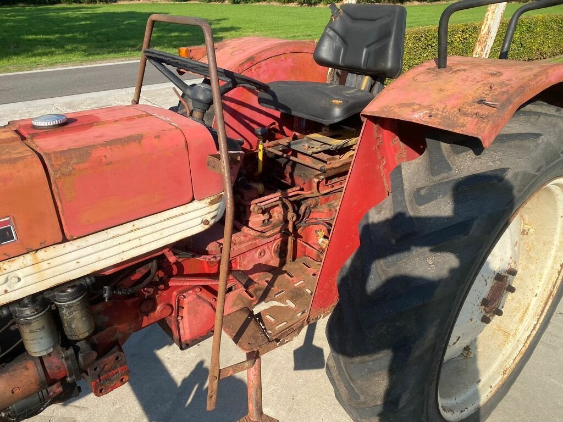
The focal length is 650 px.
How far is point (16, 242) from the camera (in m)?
1.679
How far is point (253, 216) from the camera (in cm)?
239.2
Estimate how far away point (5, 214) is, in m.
1.650
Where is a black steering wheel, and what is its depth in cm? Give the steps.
Pixel: (202, 70)
Endpoints: (145, 56), (265, 91)
Span in the image = √((265 − 145)² + (91 − 56)²) = 125 px
Actual span ≈ 43.7 cm
Depth = focal length × actual span / span in the image = 650 × 43.7 / 125 = 227.2 cm
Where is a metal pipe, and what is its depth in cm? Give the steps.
Pixel: (227, 180)
Endpoints: (187, 17), (213, 407)
Span in the image = √((213 − 187)² + (407 − 17)²) = 391 px
Actual span ≈ 114.5 cm
Depth = focal length × actual span / span in the image = 650 × 114.5 / 391 = 190.3 cm
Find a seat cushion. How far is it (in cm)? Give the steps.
Pixel: (315, 100)
Endpoints: (258, 96), (367, 103)
Span in the image = √((367 − 258)² + (103 − 96)²) = 109 px
Actual span ≈ 43.4 cm
Depth = focal length × actual span / span in the image = 650 × 43.4 / 109 = 258.8 cm
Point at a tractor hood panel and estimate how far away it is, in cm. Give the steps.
Pixel: (117, 165)
Endpoints: (48, 171), (215, 151)
Span in the image = √((215 − 48)² + (171 − 151)²) = 168 px
Actual span ≈ 47.9 cm
Depth = focal length × actual span / span in the image = 650 × 47.9 / 168 = 185.3 cm
